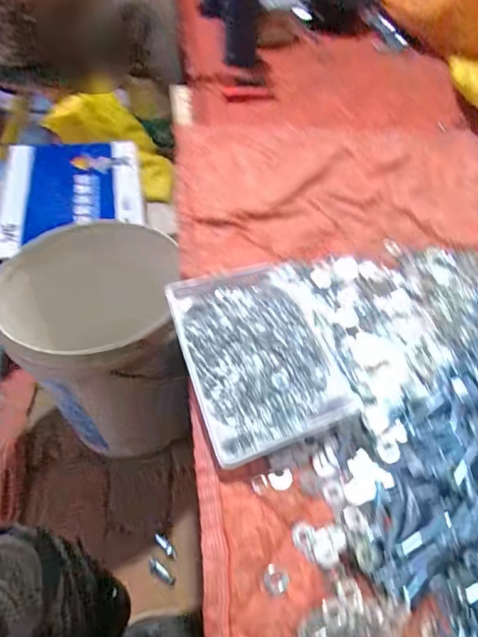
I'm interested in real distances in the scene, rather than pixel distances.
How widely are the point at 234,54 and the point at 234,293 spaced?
29.90 inches

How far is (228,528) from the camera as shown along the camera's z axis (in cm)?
43.8

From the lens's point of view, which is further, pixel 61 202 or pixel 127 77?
pixel 127 77

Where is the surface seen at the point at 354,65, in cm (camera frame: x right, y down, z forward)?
(25.3, -54.5, 102.4)

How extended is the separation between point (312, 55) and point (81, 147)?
1.745 ft

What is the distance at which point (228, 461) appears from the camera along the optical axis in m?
0.465

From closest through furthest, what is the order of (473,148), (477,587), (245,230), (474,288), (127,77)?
(477,587) → (474,288) → (245,230) → (473,148) → (127,77)

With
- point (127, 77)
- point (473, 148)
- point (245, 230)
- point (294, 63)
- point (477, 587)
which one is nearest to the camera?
point (477, 587)

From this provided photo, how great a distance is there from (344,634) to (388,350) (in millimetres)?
281

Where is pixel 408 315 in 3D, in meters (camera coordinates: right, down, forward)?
(0.205, -0.003, 0.557)

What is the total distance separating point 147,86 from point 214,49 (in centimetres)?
28.8

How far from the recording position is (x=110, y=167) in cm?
106.7

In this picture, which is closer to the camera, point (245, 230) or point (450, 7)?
point (245, 230)

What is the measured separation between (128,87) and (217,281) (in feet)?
2.980

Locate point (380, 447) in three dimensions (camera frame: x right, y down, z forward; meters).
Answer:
(0.144, 0.131, 0.464)

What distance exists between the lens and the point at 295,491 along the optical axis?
457mm

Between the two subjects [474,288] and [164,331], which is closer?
[474,288]

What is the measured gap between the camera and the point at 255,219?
69.2cm

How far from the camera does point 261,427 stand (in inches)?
18.99

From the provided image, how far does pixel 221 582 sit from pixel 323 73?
0.982 meters

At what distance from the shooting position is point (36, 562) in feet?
1.275

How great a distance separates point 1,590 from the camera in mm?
370

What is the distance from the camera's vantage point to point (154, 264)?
3.032ft
